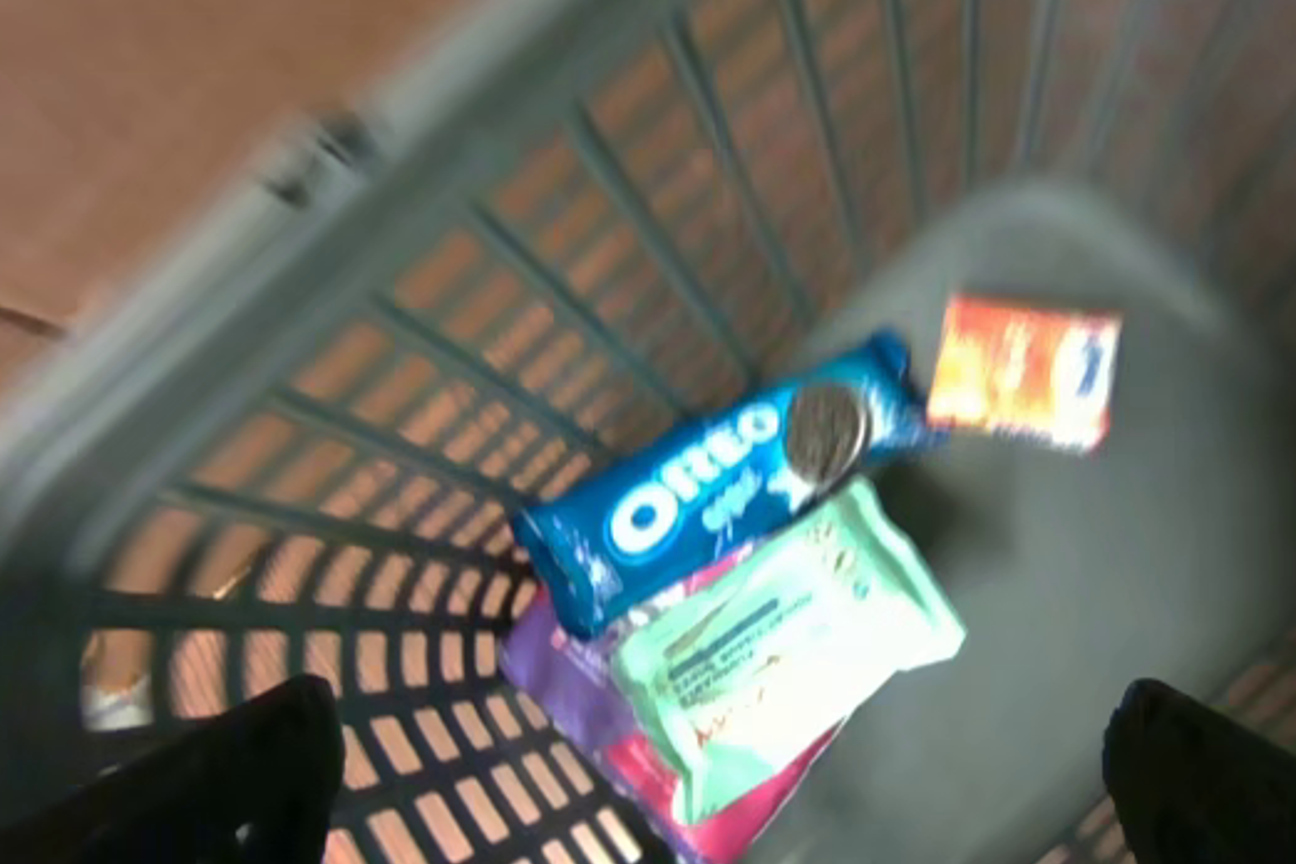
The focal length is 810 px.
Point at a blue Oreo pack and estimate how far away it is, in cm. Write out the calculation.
Location: (738, 470)
Edges: (543, 581), (907, 387)
Size in pixels = √((907 - 543)² + (581 - 387)²) = 412 px
Real size ≈ 18.0 cm
Depth = focal length · real size / size in pixels = 810 · 18.0 / 412 = 35.4 cm
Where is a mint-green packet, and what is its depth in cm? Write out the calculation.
Location: (765, 659)
Edges: (649, 737), (920, 557)
Size in pixels = √((920 - 649)² + (737 - 557)²) = 325 px
Real size ≈ 12.2 cm
Depth = focal length · real size / size in pixels = 810 · 12.2 / 325 = 30.4 cm
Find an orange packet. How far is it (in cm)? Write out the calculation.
Location: (1024, 371)
Edges: (936, 363), (1108, 385)
Size in pixels = √((1108 - 936)² + (385 - 363)²) = 173 px
Real size ≈ 7.2 cm
Depth = focal length · real size / size in pixels = 810 · 7.2 / 173 = 33.7 cm
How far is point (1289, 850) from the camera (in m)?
0.066
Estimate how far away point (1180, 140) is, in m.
0.318
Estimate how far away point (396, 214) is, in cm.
19.9
